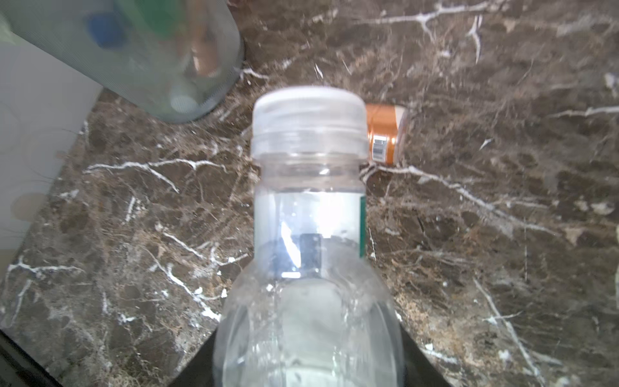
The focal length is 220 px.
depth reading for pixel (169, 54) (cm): 27.4
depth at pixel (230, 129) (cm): 34.4
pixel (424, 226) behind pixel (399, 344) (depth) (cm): 17.3
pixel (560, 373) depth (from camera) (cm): 18.5
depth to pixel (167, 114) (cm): 34.6
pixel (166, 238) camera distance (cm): 32.2
